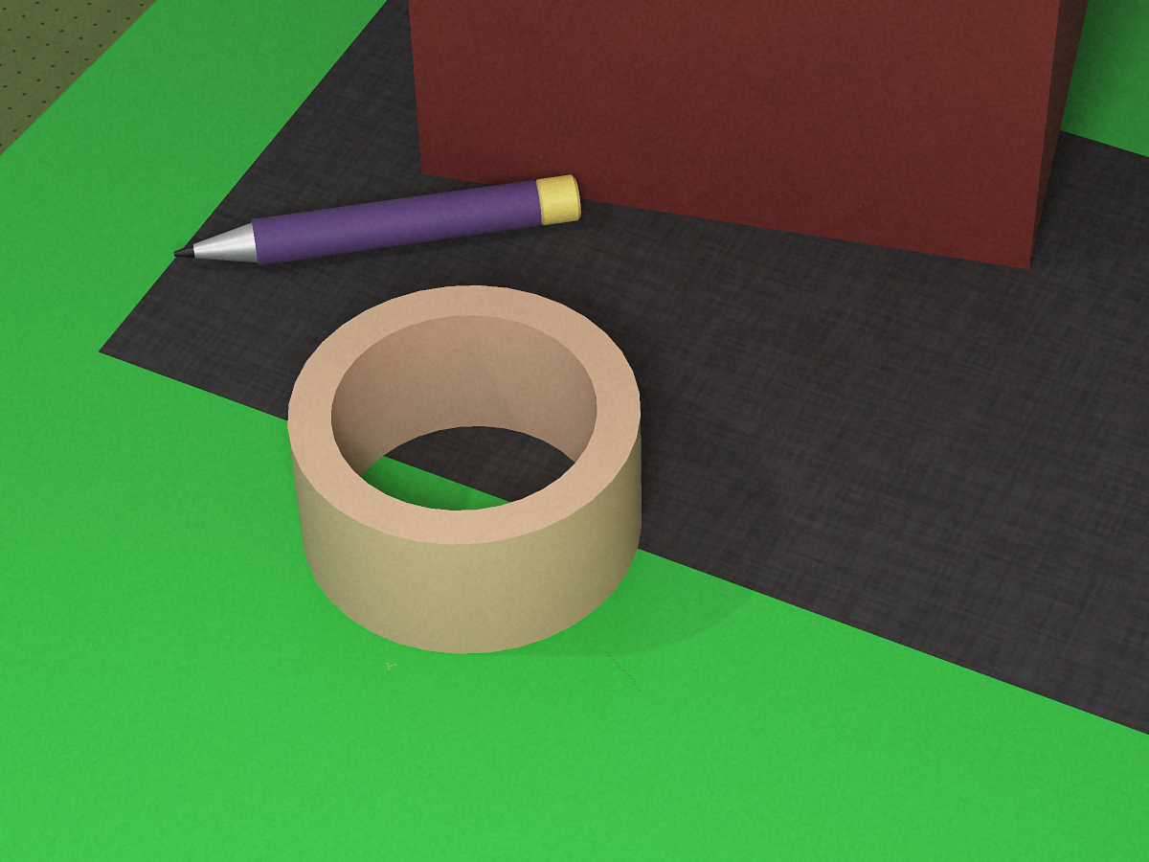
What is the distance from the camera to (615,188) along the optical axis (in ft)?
3.42

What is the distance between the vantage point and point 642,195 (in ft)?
3.42

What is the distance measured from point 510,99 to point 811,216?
0.337ft

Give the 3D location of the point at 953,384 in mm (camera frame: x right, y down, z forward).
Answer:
(116, -14, 990)

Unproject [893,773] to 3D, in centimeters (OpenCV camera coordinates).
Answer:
(8.8, 9.4, 89.1)

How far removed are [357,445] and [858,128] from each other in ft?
0.61

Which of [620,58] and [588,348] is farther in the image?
[620,58]

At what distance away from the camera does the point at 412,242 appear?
3.382 ft

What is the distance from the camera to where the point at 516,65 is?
101.3 centimetres

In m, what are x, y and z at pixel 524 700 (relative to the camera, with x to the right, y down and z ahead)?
(-0.014, 0.076, 0.911)

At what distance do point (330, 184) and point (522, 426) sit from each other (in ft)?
0.42

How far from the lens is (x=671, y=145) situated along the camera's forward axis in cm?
102.2

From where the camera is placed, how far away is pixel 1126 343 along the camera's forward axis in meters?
1.00

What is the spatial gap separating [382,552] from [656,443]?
114 mm

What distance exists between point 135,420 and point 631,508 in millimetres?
164

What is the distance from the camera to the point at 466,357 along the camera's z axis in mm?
960

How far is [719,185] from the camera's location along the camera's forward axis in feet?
3.38

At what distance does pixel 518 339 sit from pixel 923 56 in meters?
0.15

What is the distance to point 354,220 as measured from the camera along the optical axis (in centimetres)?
102.4

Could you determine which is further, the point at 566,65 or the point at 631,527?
the point at 566,65

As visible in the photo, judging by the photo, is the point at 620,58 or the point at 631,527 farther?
the point at 620,58
